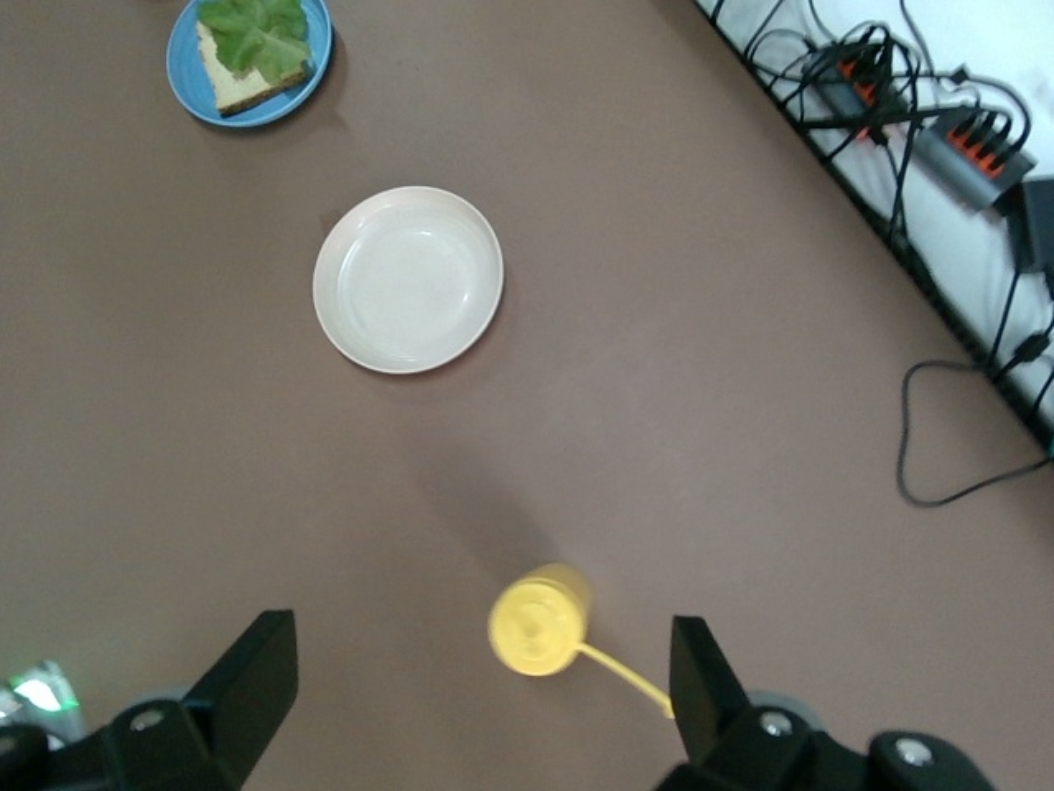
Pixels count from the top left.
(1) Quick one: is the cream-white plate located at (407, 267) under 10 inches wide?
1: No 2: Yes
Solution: 2
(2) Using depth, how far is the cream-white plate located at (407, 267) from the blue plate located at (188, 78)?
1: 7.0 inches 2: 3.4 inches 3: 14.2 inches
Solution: 3
